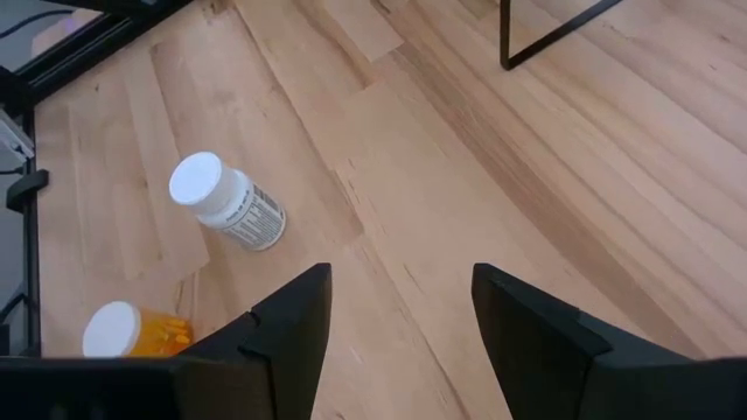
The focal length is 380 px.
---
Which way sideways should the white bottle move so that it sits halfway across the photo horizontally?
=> right
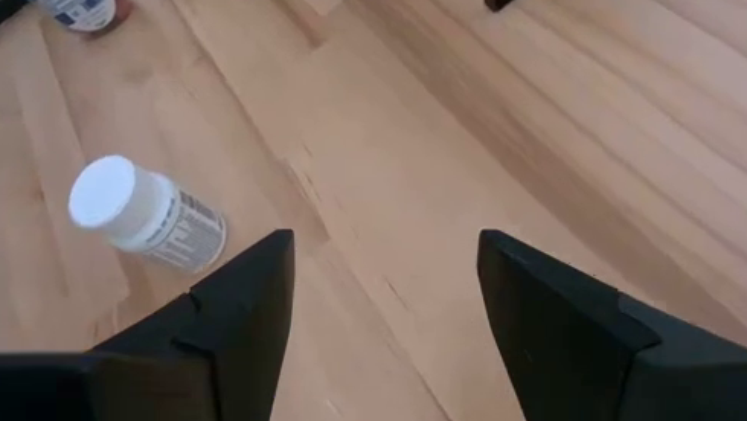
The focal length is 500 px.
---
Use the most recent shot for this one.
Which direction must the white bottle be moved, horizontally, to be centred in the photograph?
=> right
